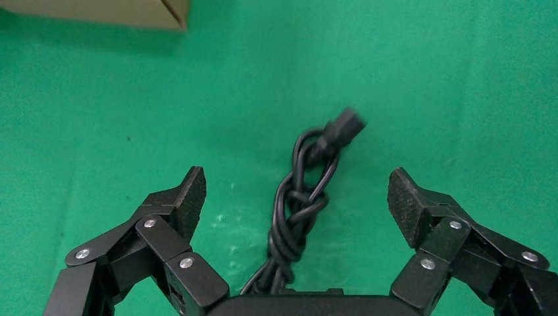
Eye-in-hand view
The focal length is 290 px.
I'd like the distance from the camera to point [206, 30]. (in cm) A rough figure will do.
roughly 24 cm
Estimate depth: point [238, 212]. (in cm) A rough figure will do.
roughly 24 cm
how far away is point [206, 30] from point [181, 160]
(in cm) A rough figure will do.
roughly 11 cm
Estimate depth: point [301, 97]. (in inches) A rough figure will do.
roughly 9 in
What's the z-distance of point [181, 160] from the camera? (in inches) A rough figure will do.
roughly 9 in
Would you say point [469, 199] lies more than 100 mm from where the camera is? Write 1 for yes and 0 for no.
1
